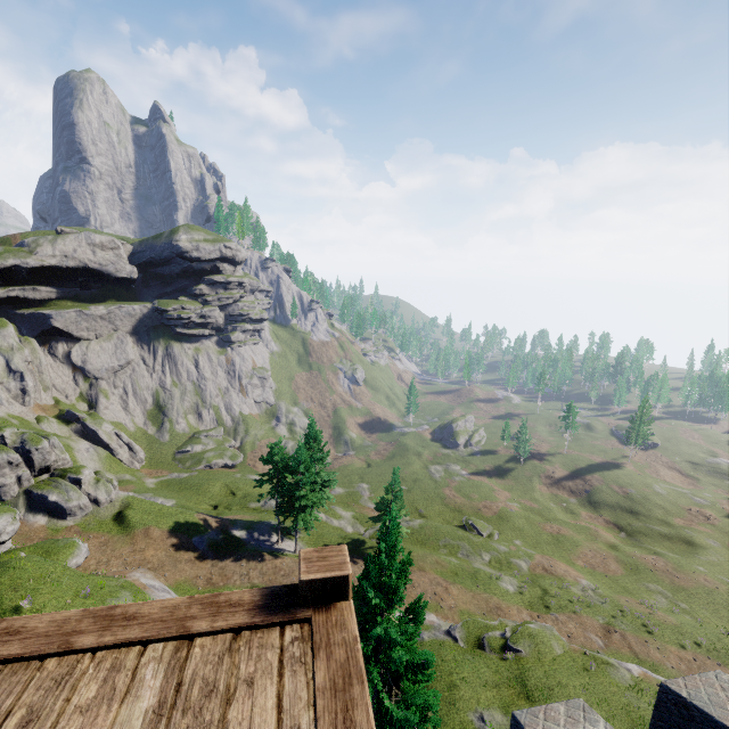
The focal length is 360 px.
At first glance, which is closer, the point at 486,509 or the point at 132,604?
the point at 132,604

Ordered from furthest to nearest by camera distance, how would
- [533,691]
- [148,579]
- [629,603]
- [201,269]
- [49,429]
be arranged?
[201,269], [49,429], [629,603], [148,579], [533,691]

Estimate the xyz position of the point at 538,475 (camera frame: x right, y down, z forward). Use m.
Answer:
(35.56, 22.74, 74.62)

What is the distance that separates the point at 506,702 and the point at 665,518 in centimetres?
5780

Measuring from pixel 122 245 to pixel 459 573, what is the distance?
8166 centimetres

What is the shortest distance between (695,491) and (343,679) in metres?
97.2

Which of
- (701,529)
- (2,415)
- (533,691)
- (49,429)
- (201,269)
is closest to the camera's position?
(533,691)

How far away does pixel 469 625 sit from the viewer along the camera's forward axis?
1141 inches

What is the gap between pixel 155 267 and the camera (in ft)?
246

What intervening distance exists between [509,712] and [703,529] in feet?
192

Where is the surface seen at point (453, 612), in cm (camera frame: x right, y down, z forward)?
(849, 2353, 3462)

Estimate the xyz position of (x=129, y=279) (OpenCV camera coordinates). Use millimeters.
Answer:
(-45011, -16239, 69750)

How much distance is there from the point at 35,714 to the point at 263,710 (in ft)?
3.42

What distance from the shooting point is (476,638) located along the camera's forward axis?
27922 mm

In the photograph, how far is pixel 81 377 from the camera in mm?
63781

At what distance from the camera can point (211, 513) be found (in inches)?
1880

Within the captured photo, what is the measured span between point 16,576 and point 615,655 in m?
45.3

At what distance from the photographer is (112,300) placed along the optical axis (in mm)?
70812

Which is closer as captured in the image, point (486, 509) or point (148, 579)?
point (148, 579)

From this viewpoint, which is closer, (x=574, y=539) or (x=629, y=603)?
(x=629, y=603)

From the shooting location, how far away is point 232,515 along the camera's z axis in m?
47.4

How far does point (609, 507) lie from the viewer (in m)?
66.5

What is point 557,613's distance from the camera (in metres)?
36.1
